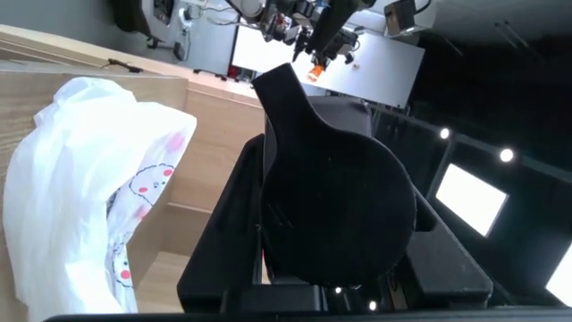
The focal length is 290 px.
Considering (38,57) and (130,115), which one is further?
(38,57)

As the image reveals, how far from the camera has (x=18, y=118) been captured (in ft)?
0.783

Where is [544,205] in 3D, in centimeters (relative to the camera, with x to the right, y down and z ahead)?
(235.2, 41.3, 262.0)

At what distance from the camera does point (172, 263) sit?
74.8 cm

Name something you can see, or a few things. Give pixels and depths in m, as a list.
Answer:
- pack (85, 192): 0.222 m

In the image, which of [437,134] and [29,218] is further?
[437,134]

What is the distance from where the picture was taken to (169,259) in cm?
75.8

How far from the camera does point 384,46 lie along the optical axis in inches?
161.02

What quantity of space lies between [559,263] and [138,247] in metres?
2.933

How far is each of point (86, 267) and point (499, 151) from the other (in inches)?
139.01

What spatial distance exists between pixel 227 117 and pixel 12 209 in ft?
1.715

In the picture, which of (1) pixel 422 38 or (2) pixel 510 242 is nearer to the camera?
(2) pixel 510 242

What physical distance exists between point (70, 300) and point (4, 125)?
0.157 meters

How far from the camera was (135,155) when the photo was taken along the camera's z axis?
0.799 ft

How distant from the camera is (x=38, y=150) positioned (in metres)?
0.233

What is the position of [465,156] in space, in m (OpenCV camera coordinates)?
(2.255, -0.046, 3.636)

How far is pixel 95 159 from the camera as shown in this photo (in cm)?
23.0

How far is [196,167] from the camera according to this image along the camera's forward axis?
75.5 cm
